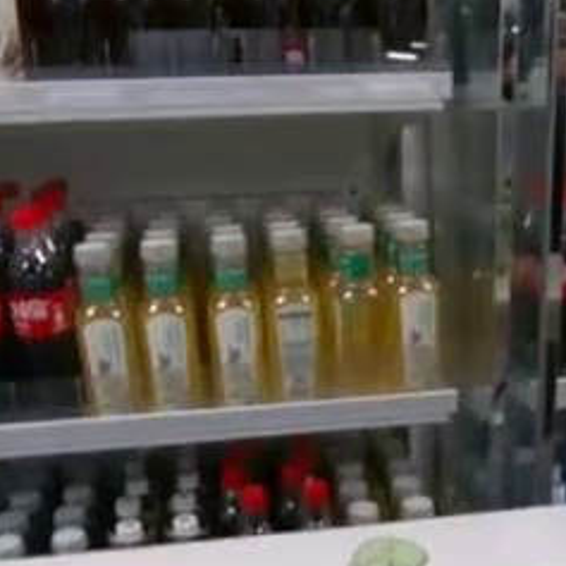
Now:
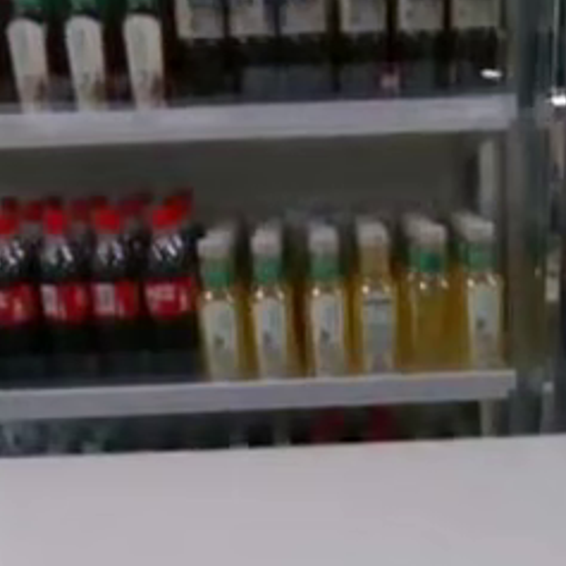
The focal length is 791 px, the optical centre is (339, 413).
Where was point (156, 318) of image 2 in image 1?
[25, 341]
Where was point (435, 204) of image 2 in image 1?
[356, 197]
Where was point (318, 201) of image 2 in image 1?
[219, 193]
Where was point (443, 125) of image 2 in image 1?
[366, 104]
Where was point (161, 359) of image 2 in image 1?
[33, 389]
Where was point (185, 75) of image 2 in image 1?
[48, 38]
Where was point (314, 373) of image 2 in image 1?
[222, 401]
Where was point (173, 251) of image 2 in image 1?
[42, 258]
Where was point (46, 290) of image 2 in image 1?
out of view
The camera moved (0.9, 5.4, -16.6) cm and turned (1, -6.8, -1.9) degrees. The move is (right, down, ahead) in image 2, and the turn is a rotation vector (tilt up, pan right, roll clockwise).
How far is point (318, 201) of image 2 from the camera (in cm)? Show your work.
Same point in image 1: (219, 193)
Lens distortion: small
Corrected for the turn = (219, 193) rotated by (-1, 6.8, 1.9) degrees = (321, 208)
Shift in y = 208 - 201 = 7 px, too small to triangulate
Depth: about 136.0 cm
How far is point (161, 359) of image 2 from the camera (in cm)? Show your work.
Same point in image 1: (33, 389)
Lens distortion: small
Corrected for the turn = (33, 389) rotated by (-1, 6.8, 1.9) degrees = (137, 395)
Shift in y = 395 - 359 = 36 px
Pixels from centre = 395 - 413 = -18 px
Depth = (focal length * move down - pixels from centre * move ahead) / shift = (791 * 5.4 - (-18) * (-16.6)) / 36 = (4271.4 - 298.8) / 36 = 3972.6 / 36 = 110.3 cm
